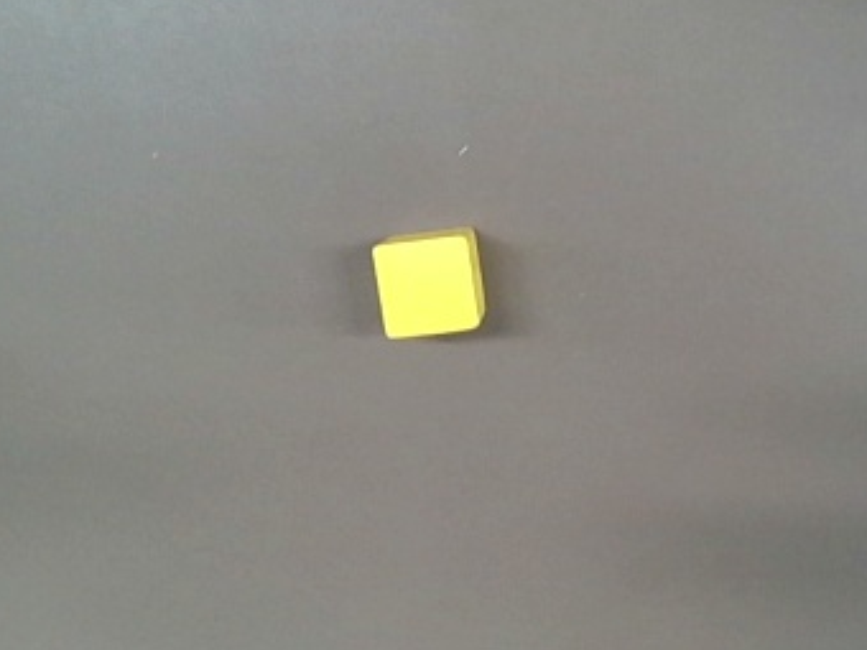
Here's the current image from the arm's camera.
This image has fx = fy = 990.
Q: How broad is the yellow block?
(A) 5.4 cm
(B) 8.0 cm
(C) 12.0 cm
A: A
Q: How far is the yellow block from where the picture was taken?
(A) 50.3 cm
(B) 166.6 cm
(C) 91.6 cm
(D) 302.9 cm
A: A
